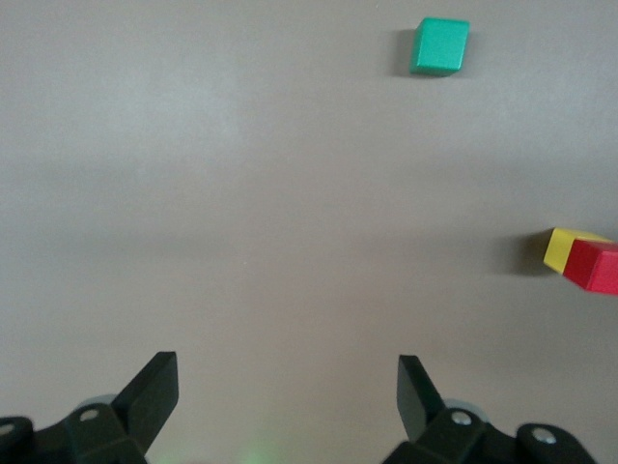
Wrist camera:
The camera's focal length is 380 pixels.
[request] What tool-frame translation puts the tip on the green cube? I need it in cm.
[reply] Right by 14.8 cm / up by 24.4 cm / forward by 26.3 cm.
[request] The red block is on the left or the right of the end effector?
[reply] Right.
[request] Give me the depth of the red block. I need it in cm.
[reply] About 41.3 cm.
